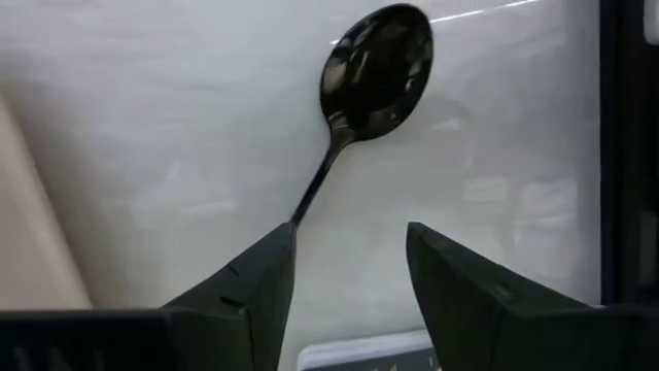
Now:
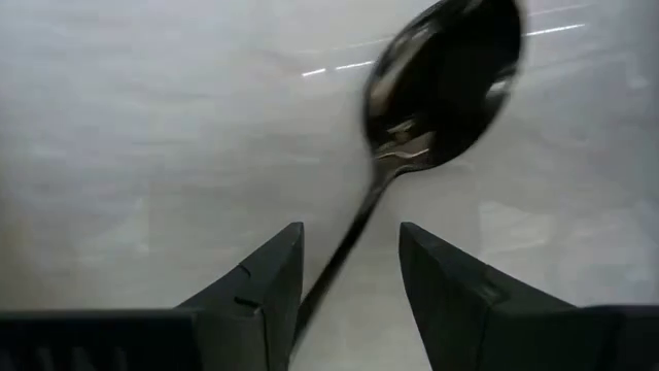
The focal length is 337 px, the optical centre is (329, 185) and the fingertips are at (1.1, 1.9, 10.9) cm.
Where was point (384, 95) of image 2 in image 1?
[335, 77]
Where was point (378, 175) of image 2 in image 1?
[333, 142]
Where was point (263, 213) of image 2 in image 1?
[250, 167]
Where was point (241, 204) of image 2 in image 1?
[236, 160]
